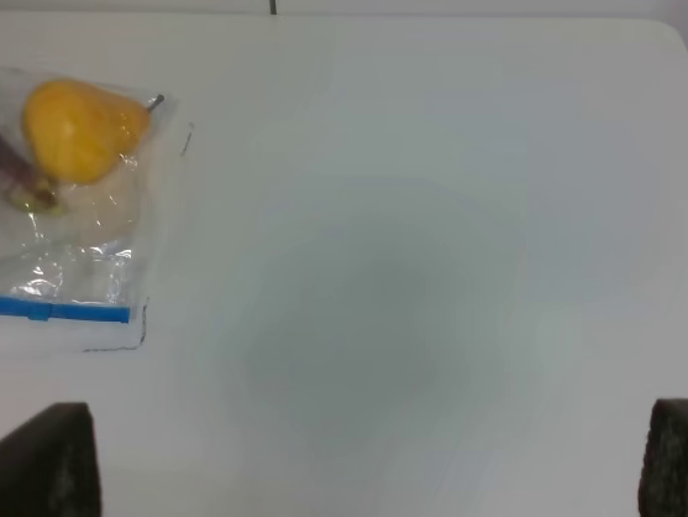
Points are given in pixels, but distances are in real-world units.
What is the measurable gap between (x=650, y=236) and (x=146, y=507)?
0.362 meters

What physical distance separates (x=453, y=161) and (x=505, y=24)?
195mm

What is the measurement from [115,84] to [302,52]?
0.157 metres

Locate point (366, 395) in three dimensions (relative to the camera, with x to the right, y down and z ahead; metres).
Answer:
(0.013, 0.078, 0.429)

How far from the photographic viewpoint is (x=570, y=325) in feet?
1.515

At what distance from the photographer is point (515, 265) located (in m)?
0.494

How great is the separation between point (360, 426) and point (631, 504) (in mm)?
145

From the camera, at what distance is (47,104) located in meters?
0.505

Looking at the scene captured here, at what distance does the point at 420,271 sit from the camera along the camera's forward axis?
0.490m

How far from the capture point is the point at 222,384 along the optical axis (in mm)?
433

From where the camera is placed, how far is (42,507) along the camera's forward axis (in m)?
0.101

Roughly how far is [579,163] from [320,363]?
259 millimetres

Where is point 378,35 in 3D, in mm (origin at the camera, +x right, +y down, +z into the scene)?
(31, -197, 667)

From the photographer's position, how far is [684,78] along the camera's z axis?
633mm

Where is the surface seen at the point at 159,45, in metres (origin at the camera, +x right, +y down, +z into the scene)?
(-0.158, -0.183, 0.652)

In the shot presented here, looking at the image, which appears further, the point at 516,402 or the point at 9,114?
the point at 9,114

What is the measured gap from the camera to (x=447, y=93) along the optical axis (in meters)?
0.614

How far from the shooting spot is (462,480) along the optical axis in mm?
397

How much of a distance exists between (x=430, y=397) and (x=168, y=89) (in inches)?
13.43
